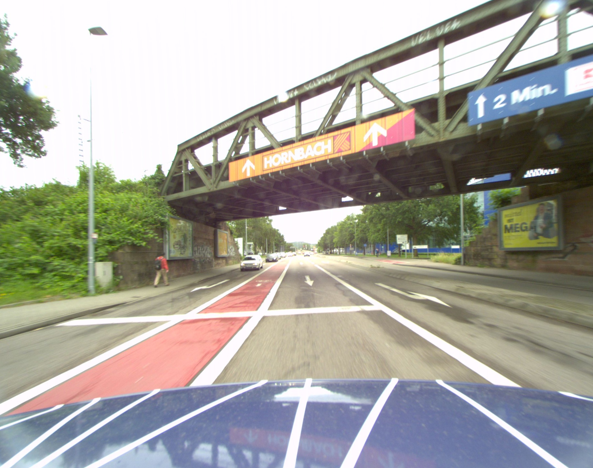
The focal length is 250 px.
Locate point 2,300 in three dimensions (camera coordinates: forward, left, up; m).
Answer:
(7.74, 8.54, -1.95)

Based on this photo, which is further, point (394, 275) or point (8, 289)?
point (394, 275)

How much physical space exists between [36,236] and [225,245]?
56.7 ft

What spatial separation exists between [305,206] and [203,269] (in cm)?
1026

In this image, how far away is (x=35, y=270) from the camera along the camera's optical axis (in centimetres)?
1039

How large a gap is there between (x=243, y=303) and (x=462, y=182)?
49.4 feet

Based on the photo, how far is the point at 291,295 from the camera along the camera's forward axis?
9.49m

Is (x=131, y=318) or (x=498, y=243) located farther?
(x=498, y=243)

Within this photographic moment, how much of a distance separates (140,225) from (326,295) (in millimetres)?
10467

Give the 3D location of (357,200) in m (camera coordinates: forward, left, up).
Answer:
(17.71, -4.31, 2.28)

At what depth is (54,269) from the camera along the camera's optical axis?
34.6 ft

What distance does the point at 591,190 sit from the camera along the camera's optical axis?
1124 centimetres

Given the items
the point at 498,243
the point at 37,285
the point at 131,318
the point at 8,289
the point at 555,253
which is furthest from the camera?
the point at 498,243

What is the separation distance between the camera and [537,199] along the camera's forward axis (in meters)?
14.0

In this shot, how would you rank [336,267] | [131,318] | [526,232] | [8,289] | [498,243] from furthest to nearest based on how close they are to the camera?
[336,267]
[498,243]
[526,232]
[8,289]
[131,318]

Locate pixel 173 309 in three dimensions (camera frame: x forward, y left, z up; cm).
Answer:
(812, 389, -241)

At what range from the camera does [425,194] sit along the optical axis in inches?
660

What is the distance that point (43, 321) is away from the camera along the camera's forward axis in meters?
6.63

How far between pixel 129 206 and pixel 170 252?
3.41 metres

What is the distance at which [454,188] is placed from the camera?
565 inches

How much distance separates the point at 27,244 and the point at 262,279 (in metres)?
10.8

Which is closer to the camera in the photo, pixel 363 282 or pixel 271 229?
pixel 363 282

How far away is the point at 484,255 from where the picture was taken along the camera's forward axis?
57.6 feet
